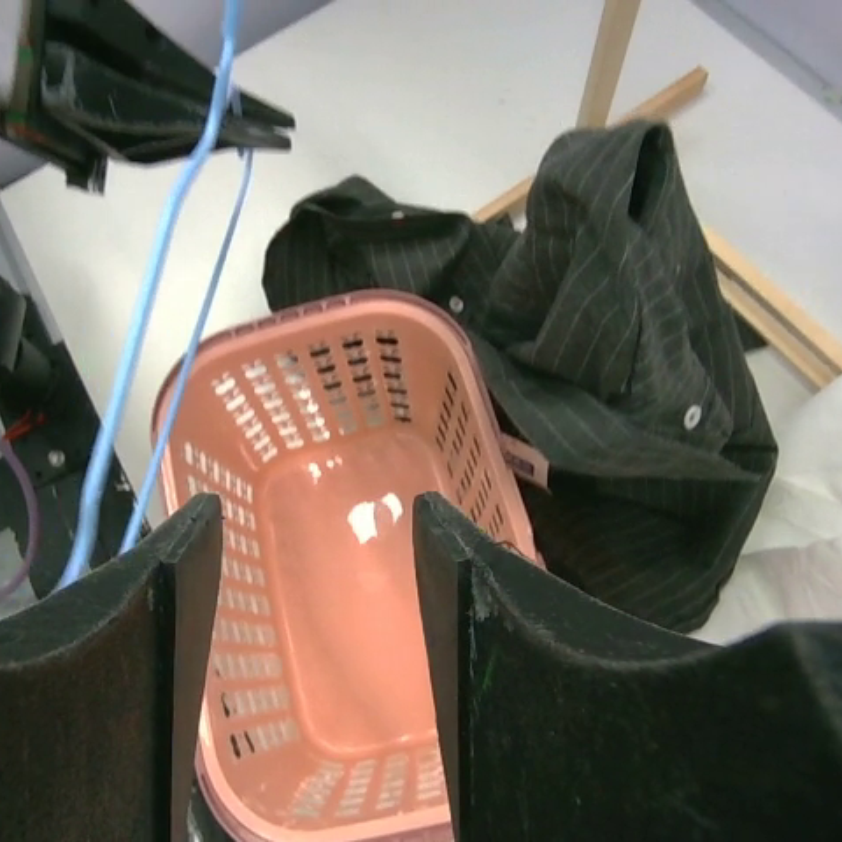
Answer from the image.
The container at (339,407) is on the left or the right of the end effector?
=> Right
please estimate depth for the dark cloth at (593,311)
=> 28.8 centimetres
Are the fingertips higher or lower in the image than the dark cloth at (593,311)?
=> Lower
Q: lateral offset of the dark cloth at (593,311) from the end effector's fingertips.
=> 11.5 centimetres to the right
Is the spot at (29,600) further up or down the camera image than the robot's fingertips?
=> Down
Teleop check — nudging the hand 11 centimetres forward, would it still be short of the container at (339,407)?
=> Yes
